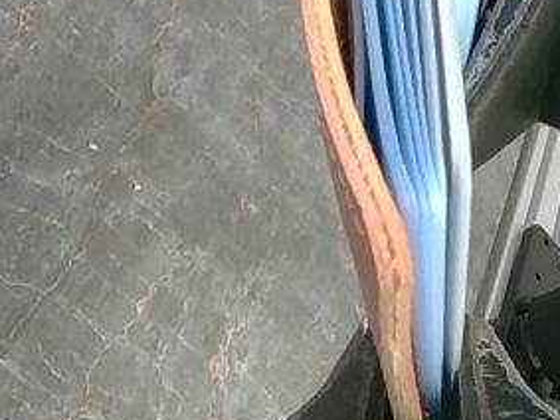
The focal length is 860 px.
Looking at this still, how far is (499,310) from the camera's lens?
52.1 cm

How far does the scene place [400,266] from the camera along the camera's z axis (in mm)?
102

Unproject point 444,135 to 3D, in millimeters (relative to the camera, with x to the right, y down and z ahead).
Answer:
(21, -9, 105)

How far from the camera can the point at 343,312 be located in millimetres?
427

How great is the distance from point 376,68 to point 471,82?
0.06 metres

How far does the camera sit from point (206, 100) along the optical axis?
0.43 metres

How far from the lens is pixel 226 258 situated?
39.3 centimetres

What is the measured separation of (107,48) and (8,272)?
126mm

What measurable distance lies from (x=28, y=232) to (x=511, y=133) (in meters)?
0.20

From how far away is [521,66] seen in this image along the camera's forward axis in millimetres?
180

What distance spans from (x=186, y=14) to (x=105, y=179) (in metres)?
0.12

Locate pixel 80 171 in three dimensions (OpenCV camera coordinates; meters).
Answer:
(-0.077, -0.015, 0.363)

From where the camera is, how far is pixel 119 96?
39.6 centimetres

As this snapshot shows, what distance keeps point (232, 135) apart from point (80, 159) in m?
0.09

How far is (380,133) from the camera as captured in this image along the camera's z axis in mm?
106

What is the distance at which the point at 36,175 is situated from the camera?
1.145 ft

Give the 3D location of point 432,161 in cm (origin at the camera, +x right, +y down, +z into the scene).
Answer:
(1.9, -0.6, 10.5)
